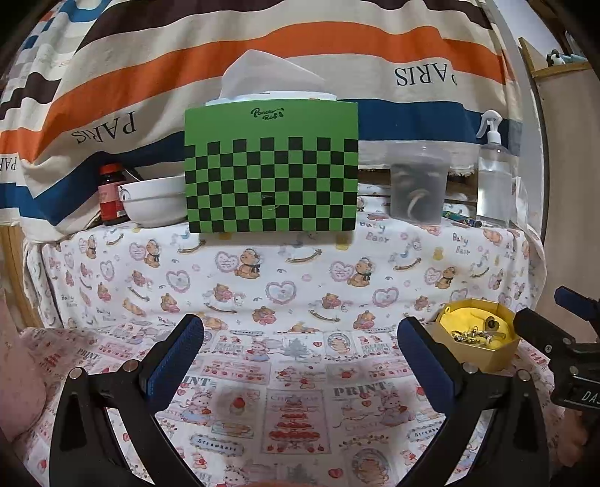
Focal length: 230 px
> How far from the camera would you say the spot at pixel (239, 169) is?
roughly 204 mm
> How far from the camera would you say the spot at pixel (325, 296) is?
roughly 273 mm
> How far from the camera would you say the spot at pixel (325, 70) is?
roughly 258 mm
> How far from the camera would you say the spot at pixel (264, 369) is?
roughly 220 mm
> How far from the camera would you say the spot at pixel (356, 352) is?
roughly 247 mm
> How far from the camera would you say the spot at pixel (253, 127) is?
roughly 191 mm
